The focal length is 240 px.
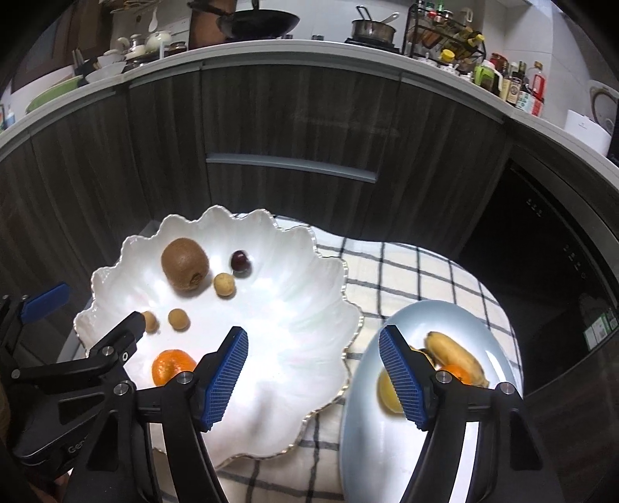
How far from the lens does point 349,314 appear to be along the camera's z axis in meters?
0.210

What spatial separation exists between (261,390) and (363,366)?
10.1 centimetres

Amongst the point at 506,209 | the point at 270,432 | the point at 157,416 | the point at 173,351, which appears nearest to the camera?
the point at 157,416

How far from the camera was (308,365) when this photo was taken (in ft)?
0.685

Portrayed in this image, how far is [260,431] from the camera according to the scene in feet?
0.504

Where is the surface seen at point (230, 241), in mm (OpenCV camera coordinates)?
(-108, -32, 297)

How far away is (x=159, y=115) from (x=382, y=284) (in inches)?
35.76

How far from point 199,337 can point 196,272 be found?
0.240 feet

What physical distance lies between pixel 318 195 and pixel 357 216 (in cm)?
15.9

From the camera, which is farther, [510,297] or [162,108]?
[162,108]

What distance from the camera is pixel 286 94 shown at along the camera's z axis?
0.558 metres

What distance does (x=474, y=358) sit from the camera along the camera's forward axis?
0.213 m

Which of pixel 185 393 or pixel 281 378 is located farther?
pixel 281 378

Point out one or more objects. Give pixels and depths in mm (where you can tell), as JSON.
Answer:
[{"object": "pale blue plate", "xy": [371, 457], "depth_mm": 163}, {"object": "checked cloth", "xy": [418, 271], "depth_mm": 343}, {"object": "bowl", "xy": [294, 310], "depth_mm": 264}, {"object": "tangerine", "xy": [459, 374]}, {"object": "small banana", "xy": [453, 354], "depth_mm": 218}, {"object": "dark appliance", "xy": [561, 271]}]

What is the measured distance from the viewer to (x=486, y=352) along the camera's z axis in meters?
0.233

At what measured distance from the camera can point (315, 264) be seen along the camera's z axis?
0.868 ft

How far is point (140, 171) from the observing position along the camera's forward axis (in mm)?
777

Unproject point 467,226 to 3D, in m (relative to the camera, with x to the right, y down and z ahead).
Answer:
(0.582, -0.150, 0.762)
